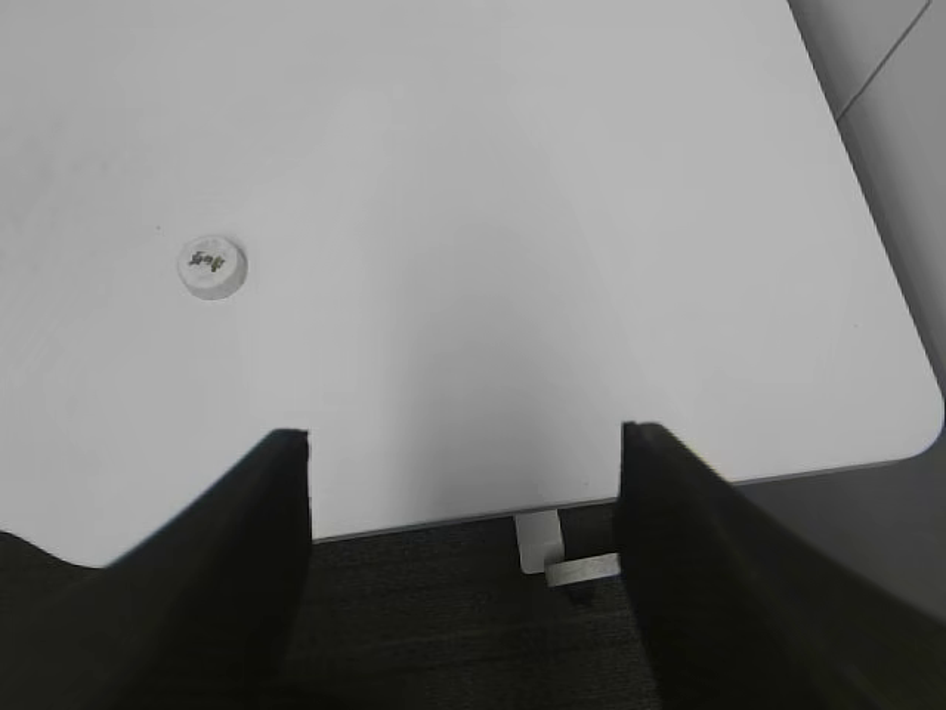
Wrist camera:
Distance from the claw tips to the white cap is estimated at 27 cm.
